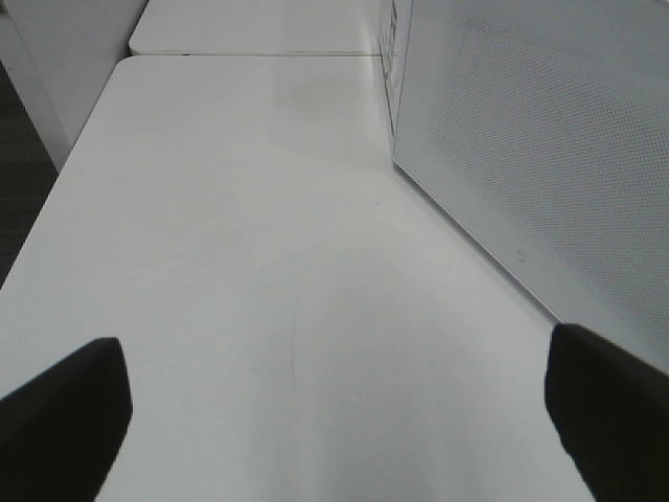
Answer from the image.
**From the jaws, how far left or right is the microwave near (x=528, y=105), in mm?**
right by 137

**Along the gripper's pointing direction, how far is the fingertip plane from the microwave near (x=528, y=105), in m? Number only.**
0.257

